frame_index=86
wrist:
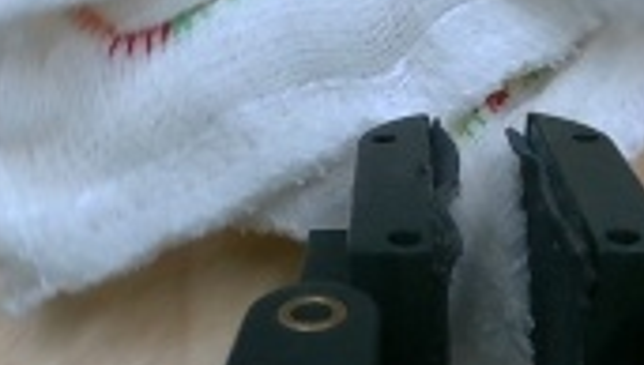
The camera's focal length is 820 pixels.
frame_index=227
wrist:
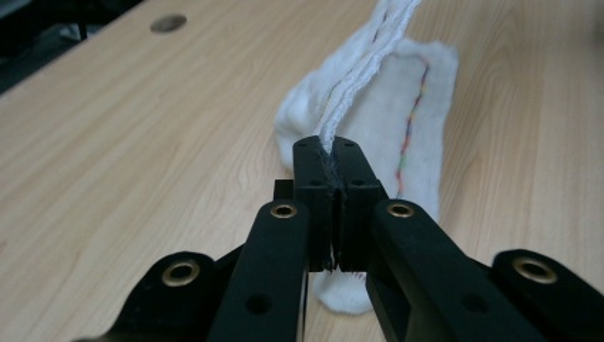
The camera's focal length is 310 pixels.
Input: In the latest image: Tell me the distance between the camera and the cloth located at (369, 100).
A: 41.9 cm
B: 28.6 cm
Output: B
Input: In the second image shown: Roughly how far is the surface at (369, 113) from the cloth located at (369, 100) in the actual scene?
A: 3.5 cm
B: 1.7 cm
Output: B
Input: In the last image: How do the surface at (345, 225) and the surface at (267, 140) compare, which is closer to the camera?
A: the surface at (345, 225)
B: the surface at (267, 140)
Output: A
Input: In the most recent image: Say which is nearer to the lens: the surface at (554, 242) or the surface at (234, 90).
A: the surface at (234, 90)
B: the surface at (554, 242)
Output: B
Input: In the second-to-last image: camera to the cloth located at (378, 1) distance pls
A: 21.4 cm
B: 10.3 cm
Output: B
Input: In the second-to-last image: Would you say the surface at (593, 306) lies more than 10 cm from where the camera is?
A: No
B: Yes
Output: A
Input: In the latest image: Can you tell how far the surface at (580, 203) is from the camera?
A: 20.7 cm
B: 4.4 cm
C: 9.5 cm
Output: A
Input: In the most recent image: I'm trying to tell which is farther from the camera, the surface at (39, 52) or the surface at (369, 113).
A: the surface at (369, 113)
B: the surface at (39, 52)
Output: B
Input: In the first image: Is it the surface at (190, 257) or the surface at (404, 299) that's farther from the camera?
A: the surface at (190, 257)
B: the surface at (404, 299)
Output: A
